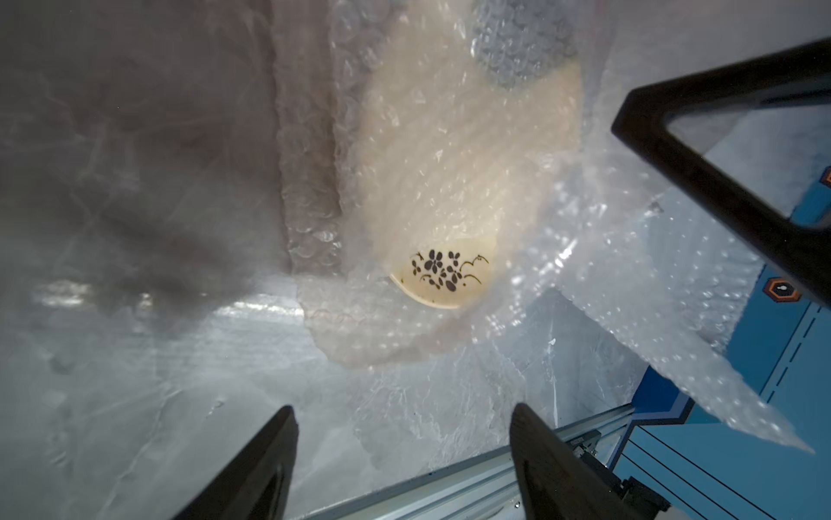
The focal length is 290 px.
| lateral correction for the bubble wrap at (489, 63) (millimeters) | 42 to the right |
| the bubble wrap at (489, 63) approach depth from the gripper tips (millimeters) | 111 |
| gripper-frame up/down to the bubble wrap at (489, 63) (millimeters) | 103 up |
